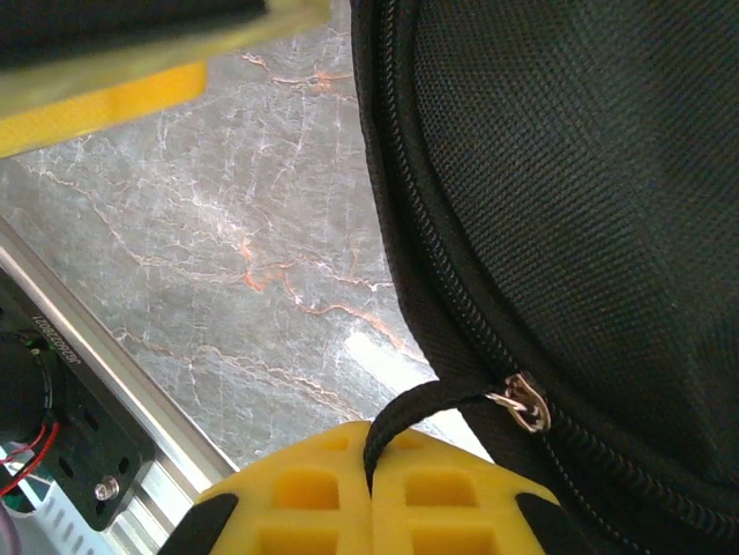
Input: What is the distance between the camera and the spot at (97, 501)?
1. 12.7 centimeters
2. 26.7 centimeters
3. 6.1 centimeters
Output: 2. 26.7 centimeters
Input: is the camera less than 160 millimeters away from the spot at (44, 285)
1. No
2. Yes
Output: 1. No
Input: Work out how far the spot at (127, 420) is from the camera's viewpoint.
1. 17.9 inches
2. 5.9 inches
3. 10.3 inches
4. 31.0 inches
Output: 3. 10.3 inches
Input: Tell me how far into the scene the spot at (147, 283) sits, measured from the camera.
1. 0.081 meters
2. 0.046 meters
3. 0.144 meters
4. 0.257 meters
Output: 4. 0.257 meters
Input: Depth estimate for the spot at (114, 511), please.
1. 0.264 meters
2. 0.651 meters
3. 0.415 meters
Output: 1. 0.264 meters
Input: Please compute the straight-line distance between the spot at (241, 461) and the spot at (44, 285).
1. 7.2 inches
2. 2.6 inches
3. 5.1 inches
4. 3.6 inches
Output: 1. 7.2 inches
